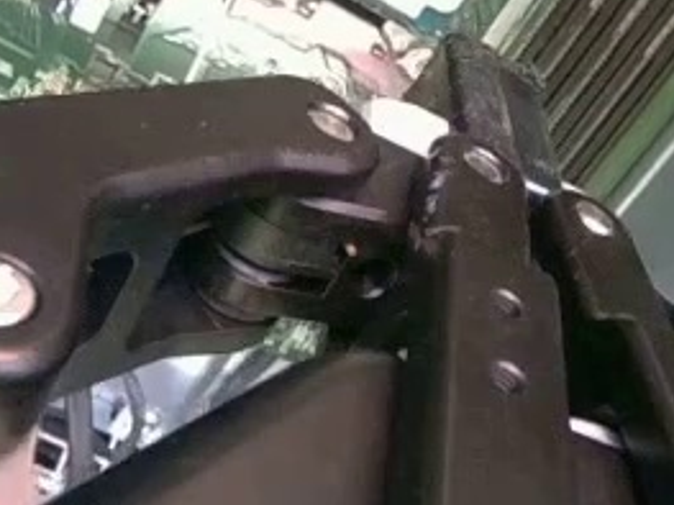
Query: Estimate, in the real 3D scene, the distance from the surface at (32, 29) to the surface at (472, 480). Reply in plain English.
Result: That's roughly 23.6 cm.
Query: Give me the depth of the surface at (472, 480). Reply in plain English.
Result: Approximately 7.0 cm.
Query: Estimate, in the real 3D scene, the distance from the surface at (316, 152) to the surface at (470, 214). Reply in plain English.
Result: Roughly 1.8 cm.
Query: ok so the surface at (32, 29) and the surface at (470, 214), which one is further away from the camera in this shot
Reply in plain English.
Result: The more distant is the surface at (32, 29).
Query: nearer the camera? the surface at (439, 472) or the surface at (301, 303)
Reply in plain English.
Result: Pretty sure it's the surface at (439, 472).
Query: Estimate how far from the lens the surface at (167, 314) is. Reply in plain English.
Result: Roughly 10.9 cm from the viewpoint.
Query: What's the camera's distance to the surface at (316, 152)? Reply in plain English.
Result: It's about 10.8 cm away.
